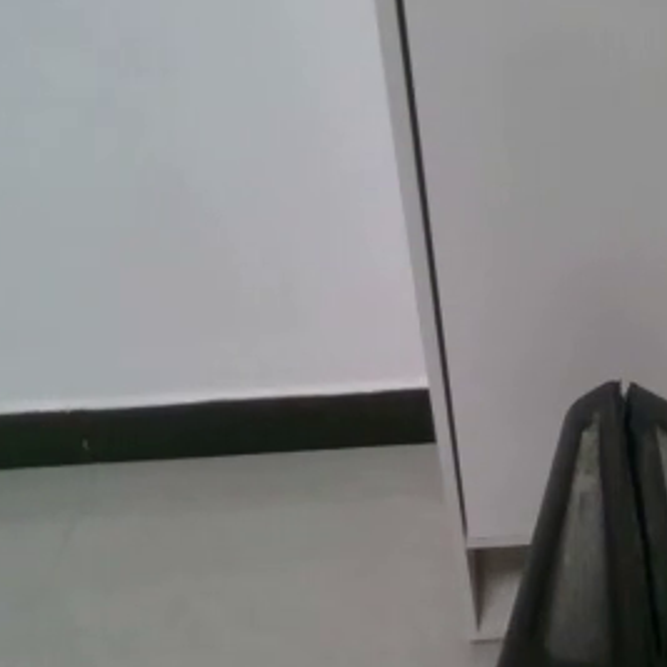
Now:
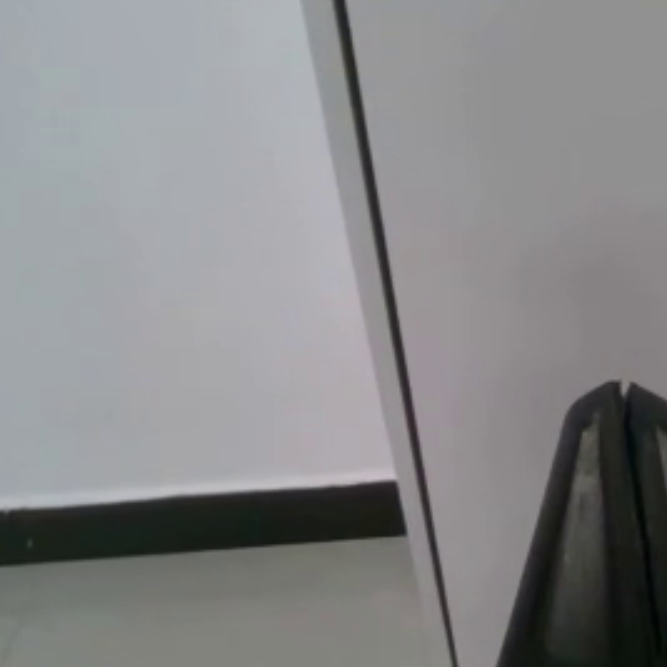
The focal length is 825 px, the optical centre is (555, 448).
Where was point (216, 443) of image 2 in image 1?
[254, 350]
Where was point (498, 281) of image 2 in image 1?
[509, 129]
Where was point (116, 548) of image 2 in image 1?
[161, 449]
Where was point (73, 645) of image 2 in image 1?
[126, 528]
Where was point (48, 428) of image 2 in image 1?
[109, 333]
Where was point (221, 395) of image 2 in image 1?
[260, 304]
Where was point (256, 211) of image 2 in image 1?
[298, 133]
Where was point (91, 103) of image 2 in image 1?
[165, 36]
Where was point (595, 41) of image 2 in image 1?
out of view
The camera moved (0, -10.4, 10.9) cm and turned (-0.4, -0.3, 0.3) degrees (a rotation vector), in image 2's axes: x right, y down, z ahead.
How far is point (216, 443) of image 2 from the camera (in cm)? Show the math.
Match in image 1: (254, 350)
Lens distortion: small
Without the rotation = (254, 350) rotated by (0.4, 0.3, -0.3) degrees = (258, 346)
Disparity in y = 346 - 443 = -97 px
Pixels from centre = 346 - 448 = -102 px
Depth = (focal length * move down - pixels from centre * move ahead) / disparity = (825 * (-10.4) - (-102) * 10.9) / (-97) = (-8580 - (-1111.8)) / (-97) = -7468.2 / (-97) = 77.0 cm
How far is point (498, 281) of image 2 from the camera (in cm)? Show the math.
Match in image 1: (509, 129)
Lens distortion: small
Without the rotation = (509, 129) rotated by (0.4, 0.3, -0.3) degrees = (512, 123)
Disparity in y = 123 - 281 = -158 px
Pixels from centre = 123 - 448 = -325 px
Depth = (focal length * move down - pixels from centre * move ahead) / disparity = (825 * (-10.4) - (-325) * 10.9) / (-158) = (-8580 - (-3542.5)) / (-158) = -5037.5 / (-158) = 31.9 cm
